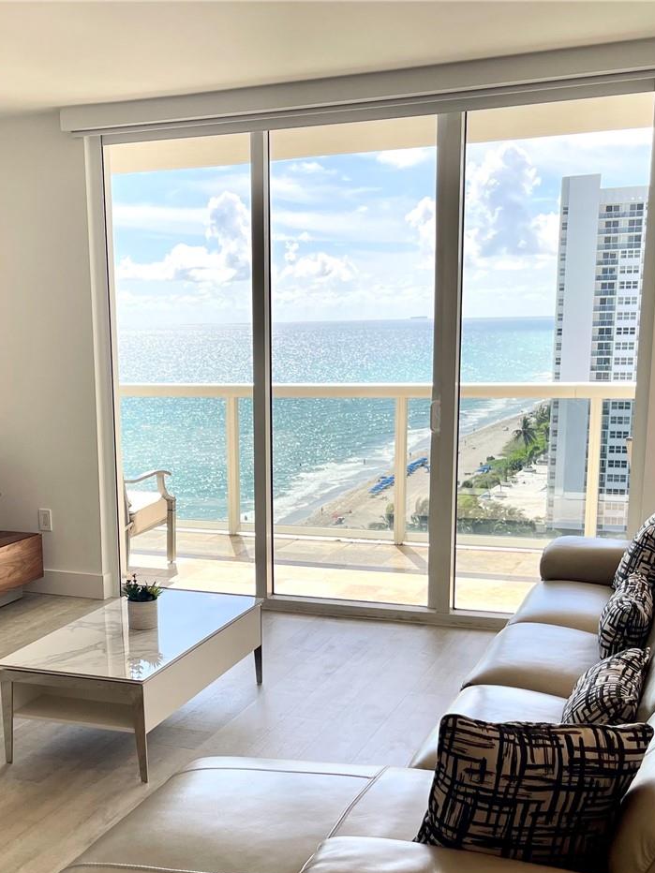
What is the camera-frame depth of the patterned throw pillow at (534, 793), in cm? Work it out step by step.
Edges: (437, 732), (640, 768)
Actual size across the view ≈ 33.7 cm
Size in pixels = sqrt((640 - 437)^2 + (768 - 732)^2) = 206 px
Focal length ≈ 1090 px
Distance = focal length * actual size / size in pixels = 1090 * 33.7 / 206 = 178.3 cm
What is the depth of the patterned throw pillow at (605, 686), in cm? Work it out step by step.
Edges: (560, 722), (650, 650)
Actual size across the view ≈ 24.7 cm
Size in pixels = sqrt((650 - 560)^2 + (722 - 650)^2) = 115 px
Distance = focal length * actual size / size in pixels = 1090 * 24.7 / 115 = 234.1 cm
